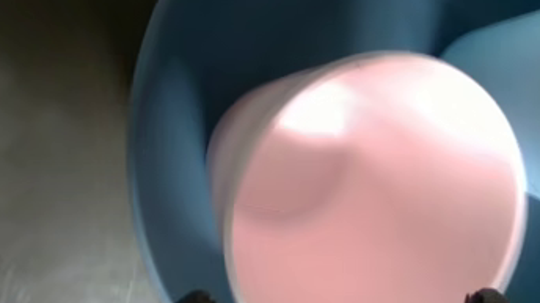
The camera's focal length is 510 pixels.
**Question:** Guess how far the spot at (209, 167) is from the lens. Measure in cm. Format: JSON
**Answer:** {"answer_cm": 16.5}

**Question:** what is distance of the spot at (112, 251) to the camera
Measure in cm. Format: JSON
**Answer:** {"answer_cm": 18.3}

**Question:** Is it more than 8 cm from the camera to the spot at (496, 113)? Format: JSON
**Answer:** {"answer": true}

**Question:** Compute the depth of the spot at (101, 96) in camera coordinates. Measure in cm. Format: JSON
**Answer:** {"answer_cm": 17.5}

